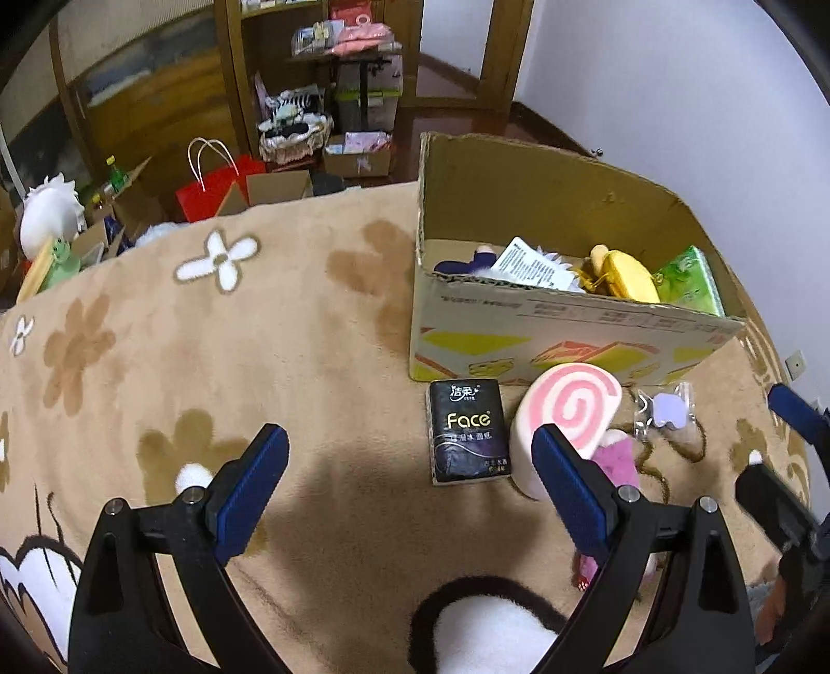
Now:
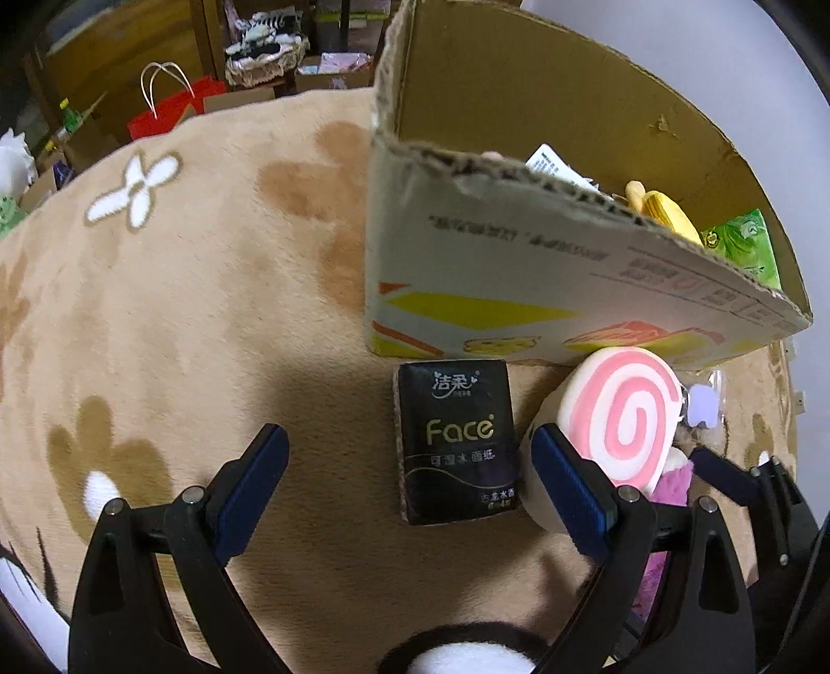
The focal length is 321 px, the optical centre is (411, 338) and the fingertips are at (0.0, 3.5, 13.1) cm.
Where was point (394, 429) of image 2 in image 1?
[427, 424]
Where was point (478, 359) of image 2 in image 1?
[479, 378]
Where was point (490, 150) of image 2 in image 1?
[483, 242]
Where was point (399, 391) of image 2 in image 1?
[430, 399]
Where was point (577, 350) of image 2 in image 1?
[541, 368]
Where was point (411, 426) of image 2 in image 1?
[437, 418]
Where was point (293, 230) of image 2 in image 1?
[356, 301]
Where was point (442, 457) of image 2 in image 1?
[457, 436]
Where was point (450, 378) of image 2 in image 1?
[461, 389]
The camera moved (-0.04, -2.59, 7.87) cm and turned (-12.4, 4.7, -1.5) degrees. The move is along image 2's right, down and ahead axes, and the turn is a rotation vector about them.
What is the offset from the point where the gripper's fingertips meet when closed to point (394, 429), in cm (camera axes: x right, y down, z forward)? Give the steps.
In image 1: (427, 424)
Lens distortion: small
Corrected for the turn = (427, 424) rotated by (12.4, -4.7, 1.5) degrees = (399, 353)
Disparity in y = 353 - 429 = -76 px
Pixels from centre = 353 - 338 = 15 px
Depth = (focal length · move down - pixels from centre · move ahead) / disparity = (321 · (-2.59) - 15 · 7.87) / (-76) = (-831.39 - 118.05) / (-76) = -949.44 / (-76) = 12.5 cm
Right of the camera = (x - centre x) · depth / focal length = (394 - 411) · 12.5 / 321 = -0.7 cm
Down from the camera = (y - centre y) · depth / focal length = (429 - 338) · 12.5 / 321 = 3.5 cm
Offset = (right, down, depth) - fingertips = (-0.7, 3.5, 12.5) - (0.0, 3.5, 13.1) = (-0.7, 0.0, -0.6) cm
Between the fingers? yes
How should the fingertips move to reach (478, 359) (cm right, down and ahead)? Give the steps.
In image 1: (479, 378)
Lens distortion: small
Corrected for the turn = (479, 378) rotated by (12.4, -4.7, 1.5) degrees = (451, 310)
Disparity in y = 310 - 359 = -49 px
Pixels from centre = 310 - 338 = -28 px
Depth = (focal length · move down - pixels from centre · move ahead) / disparity = (321 · (-2.59) - (-28) · 7.87) / (-49) = (-831.39 - (-220.36)) / (-49) = -611.03 / (-49) = 12.5 cm
Right of the camera = (x - centre x) · depth / focal length = (478 - 411) · 12.5 / 321 = 2.6 cm
Down from the camera = (y - centre y) · depth / focal length = (359 - 338) · 12.5 / 321 = 0.8 cm
Offset = (right, down, depth) - fingertips = (2.6, 0.8, 12.5) - (0.0, 3.5, 13.1) = (2.6, -2.7, -0.6) cm
Between the fingers? no
